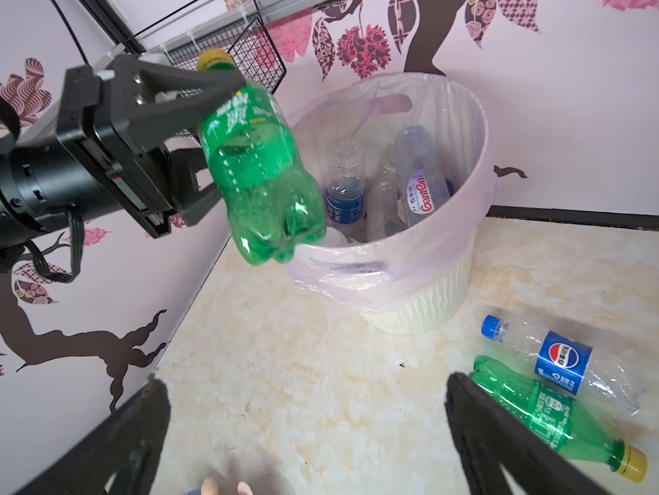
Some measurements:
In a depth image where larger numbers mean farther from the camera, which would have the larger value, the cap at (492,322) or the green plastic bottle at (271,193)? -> the cap
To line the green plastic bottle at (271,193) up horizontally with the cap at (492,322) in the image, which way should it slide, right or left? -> right
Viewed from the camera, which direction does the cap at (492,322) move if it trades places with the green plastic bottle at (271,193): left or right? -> left
